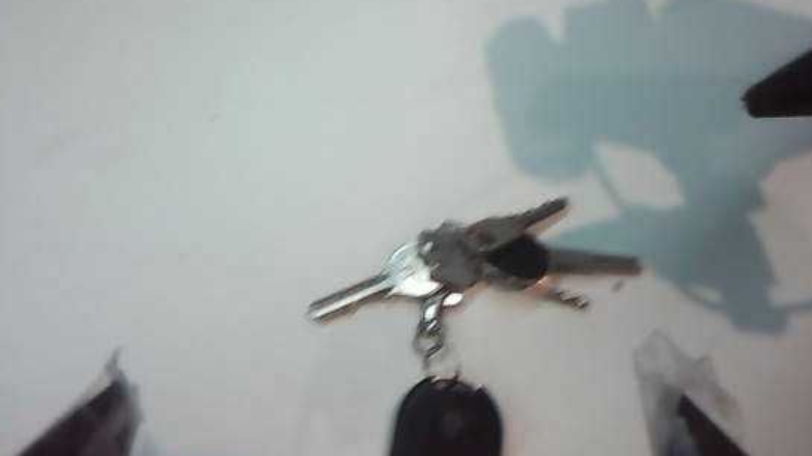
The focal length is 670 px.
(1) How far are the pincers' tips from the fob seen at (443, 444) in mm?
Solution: 130 millimeters
